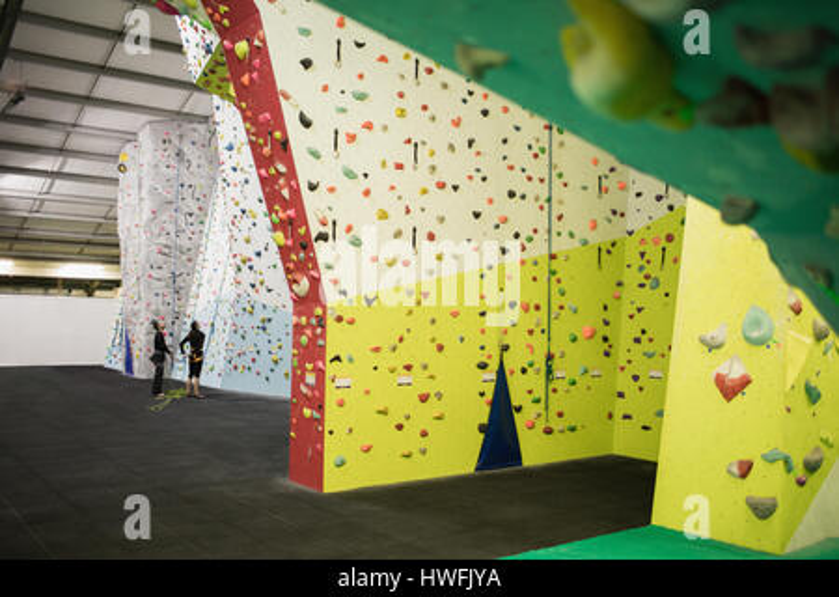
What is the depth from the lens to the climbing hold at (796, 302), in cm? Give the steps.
Opposite edges: (788, 290), (799, 314)
True span across the view ≈ 13.0 cm
Span in pixels = √((799 - 788)² + (314 - 290)²) = 26 px
Focal length ≈ 660 px
Depth = focal length × true span / span in pixels = 660 × 13.0 / 26 = 330.0 cm
